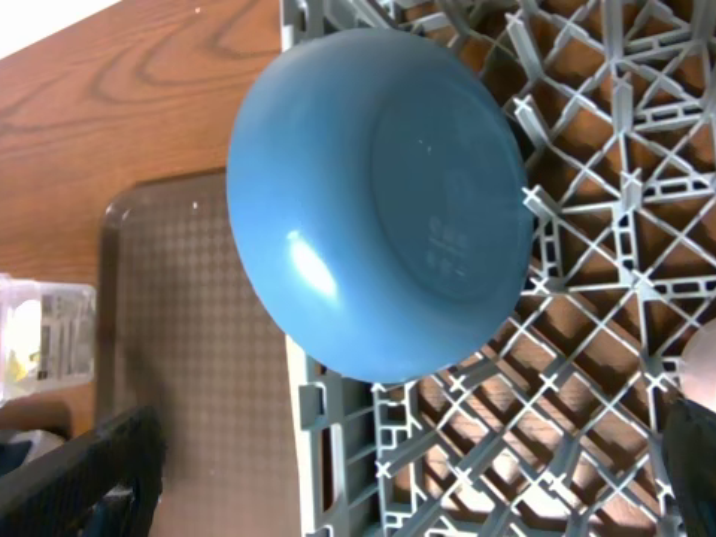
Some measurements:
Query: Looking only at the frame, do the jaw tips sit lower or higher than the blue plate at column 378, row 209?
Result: Lower
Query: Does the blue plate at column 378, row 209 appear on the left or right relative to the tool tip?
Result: left
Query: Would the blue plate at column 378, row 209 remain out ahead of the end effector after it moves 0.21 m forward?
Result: No
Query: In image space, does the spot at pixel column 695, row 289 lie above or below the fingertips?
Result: Above
